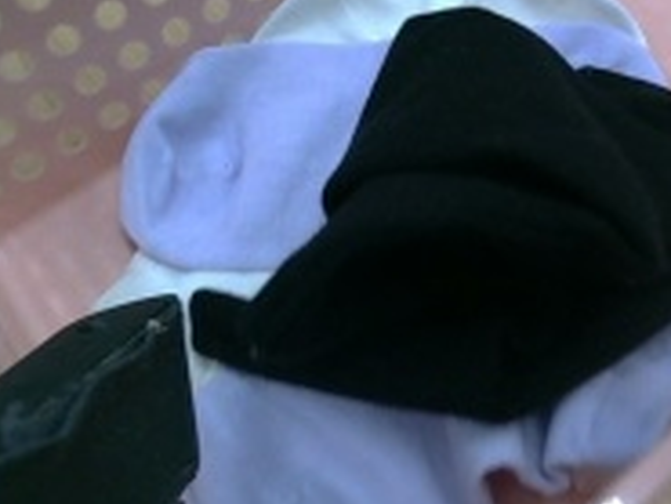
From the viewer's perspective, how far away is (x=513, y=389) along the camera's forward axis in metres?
0.172

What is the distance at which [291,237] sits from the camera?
250 mm

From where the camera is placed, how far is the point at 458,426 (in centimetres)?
17.7

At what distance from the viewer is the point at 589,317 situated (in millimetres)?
181

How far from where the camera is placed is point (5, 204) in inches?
10.72

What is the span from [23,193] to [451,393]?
166 mm

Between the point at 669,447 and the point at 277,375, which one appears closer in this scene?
the point at 669,447

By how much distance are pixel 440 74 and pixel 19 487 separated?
157mm

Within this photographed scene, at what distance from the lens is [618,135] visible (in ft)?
0.730

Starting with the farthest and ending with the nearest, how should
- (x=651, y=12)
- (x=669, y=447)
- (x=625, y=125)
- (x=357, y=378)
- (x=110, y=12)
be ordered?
(x=651, y=12)
(x=110, y=12)
(x=625, y=125)
(x=357, y=378)
(x=669, y=447)

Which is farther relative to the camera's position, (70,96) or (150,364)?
(70,96)

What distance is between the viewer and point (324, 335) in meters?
0.194

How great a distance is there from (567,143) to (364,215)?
0.154 ft

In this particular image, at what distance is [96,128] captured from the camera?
273mm

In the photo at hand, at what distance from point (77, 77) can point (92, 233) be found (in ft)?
0.162

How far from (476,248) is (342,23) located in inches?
5.75

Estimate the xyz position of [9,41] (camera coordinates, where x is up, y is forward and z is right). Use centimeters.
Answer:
(5.8, 24.1, -8.8)

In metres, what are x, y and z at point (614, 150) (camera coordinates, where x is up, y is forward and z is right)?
(0.024, 0.174, 0.064)

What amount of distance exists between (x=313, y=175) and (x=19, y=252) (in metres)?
0.097

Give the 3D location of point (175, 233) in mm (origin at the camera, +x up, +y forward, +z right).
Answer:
(5, 257, -47)

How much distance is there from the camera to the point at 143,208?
0.851ft

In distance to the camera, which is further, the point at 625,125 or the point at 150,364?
the point at 625,125

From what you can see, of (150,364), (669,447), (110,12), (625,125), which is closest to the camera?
(150,364)
